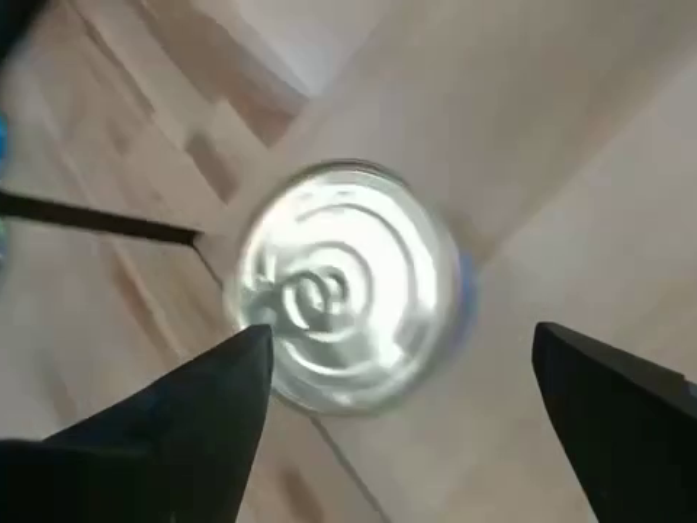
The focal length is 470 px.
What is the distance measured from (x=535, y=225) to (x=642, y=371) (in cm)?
10.1

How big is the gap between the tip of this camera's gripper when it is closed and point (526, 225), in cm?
8.8

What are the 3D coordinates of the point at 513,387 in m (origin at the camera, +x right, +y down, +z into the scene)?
(0.060, 0.046, 0.169)

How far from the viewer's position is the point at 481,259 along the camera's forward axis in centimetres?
17.9

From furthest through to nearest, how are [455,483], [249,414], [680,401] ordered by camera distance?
[455,483]
[249,414]
[680,401]

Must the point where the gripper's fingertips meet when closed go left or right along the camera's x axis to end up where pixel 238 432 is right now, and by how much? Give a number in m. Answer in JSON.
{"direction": "left", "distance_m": 0.034}

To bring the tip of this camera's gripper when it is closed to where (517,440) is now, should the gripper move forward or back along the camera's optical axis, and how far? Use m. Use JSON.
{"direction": "forward", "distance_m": 0.058}

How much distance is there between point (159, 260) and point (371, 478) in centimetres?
20.6

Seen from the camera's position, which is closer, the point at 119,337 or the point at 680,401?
the point at 680,401

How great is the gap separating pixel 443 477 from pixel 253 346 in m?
0.12

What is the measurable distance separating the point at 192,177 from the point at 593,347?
0.28 m

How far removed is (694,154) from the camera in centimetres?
15.0

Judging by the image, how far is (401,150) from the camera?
7.84 inches

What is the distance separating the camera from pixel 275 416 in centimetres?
26.6

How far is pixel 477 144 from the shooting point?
0.605 feet

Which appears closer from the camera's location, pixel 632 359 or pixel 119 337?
pixel 632 359

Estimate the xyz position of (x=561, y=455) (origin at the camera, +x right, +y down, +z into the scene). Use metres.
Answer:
(0.073, 0.067, 0.160)

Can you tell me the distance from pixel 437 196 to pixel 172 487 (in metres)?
0.15

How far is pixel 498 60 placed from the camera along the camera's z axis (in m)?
0.18

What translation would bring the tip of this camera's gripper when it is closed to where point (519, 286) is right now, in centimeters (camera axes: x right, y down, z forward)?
(4.9, -0.9, 6.3)

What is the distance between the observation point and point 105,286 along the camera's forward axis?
1.114ft

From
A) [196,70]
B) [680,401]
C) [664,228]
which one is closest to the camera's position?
[680,401]

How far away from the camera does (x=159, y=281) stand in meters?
0.32

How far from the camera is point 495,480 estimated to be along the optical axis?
169mm

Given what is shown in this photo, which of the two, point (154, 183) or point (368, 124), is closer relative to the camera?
point (368, 124)

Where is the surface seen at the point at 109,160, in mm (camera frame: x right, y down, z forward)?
(-176, -74, 352)

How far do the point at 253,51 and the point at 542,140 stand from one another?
20.2cm
